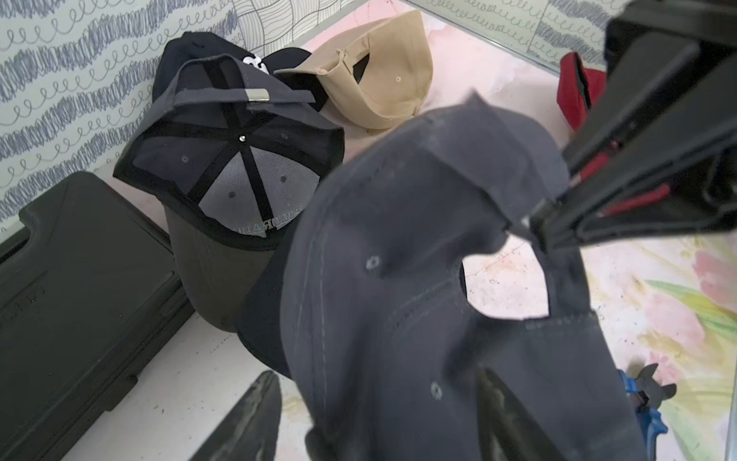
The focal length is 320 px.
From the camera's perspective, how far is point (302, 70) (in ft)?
1.29

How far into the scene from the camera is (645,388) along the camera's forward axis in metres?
0.31

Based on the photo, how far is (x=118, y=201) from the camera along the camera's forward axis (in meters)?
0.34

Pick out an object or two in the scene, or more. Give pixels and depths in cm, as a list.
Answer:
- upturned cap (232, 158): 40.8 cm
- beige cap (386, 69): 47.9 cm
- black case (37, 284): 29.7 cm

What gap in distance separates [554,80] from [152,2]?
608 millimetres

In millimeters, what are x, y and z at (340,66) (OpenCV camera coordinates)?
(-31, -172, 350)

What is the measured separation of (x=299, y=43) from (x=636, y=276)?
62.2cm

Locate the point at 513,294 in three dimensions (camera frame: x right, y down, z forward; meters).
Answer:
(0.165, 0.066, 0.370)

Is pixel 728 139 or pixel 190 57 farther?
pixel 190 57

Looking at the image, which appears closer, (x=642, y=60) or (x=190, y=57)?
(x=642, y=60)

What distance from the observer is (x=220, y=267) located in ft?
1.04

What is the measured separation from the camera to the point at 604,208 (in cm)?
11.3

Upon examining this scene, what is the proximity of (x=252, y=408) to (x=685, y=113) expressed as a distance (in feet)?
0.49

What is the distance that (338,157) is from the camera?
352 millimetres

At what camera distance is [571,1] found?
53.2cm

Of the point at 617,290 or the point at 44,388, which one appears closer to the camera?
the point at 44,388

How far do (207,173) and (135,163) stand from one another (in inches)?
2.96

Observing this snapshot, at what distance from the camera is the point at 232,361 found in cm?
33.3
